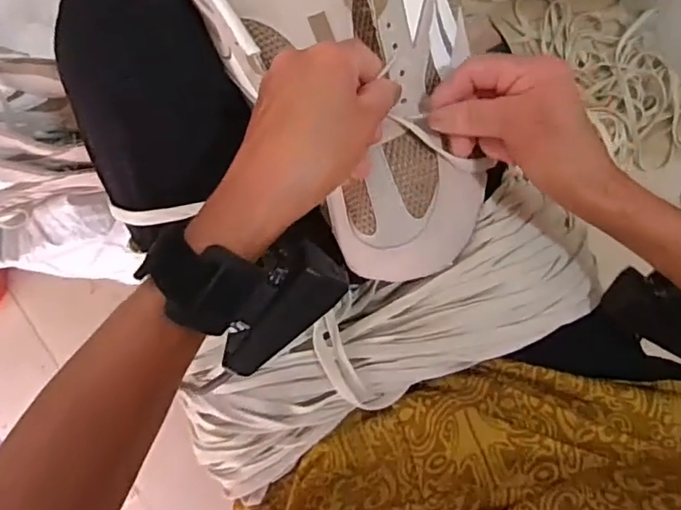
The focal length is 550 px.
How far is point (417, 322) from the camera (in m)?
0.340
